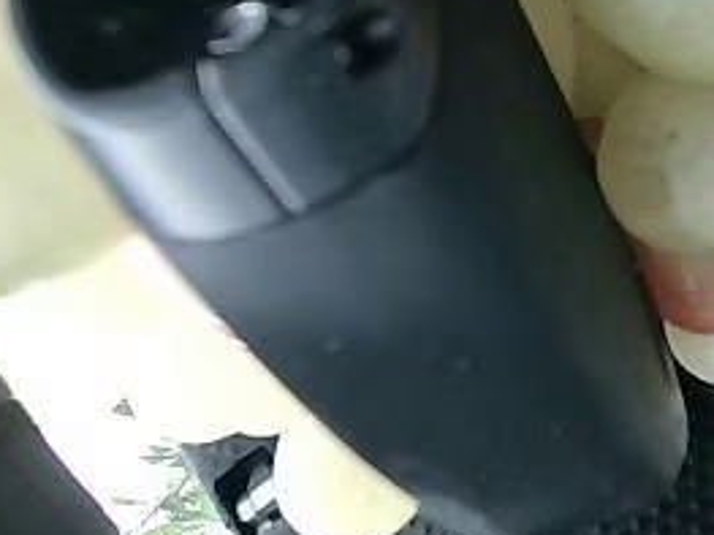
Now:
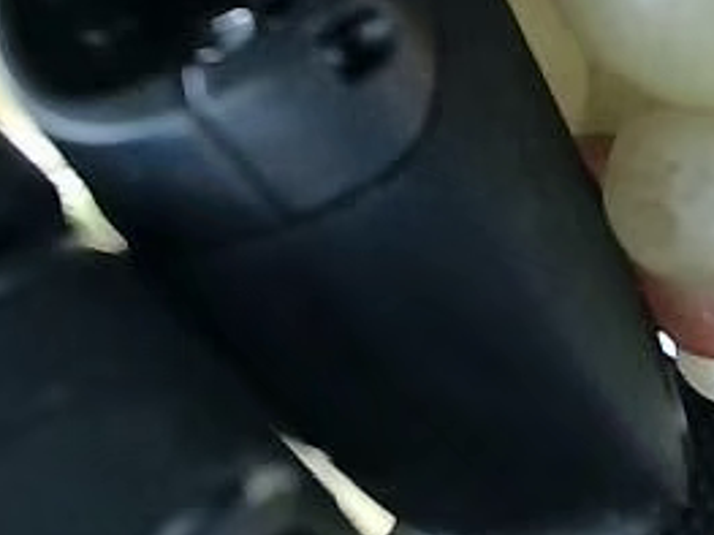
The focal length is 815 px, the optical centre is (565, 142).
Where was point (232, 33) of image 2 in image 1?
moved
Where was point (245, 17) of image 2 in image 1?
moved
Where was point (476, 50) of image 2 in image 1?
on the gripper
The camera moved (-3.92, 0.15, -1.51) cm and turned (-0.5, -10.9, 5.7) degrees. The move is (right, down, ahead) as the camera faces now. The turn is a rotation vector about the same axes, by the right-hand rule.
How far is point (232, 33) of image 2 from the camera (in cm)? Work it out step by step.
Match in image 1: it moved, so can't triangulate
Estimated depth: about 5.4 cm
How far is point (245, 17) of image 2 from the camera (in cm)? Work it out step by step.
Match in image 1: it moved, so can't triangulate
Estimated depth: about 5.5 cm
